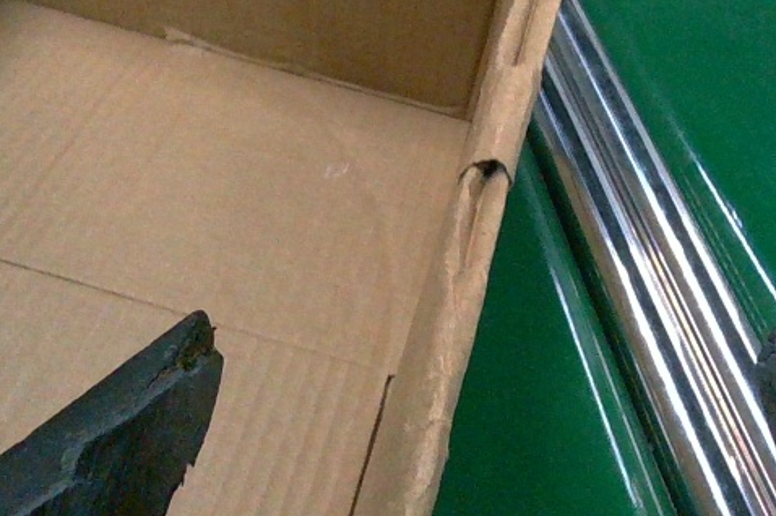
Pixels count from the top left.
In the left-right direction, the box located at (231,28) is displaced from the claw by 11.7cm left.
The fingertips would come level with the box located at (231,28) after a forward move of 26.1cm.
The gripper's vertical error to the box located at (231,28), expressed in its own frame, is 2.9cm down.
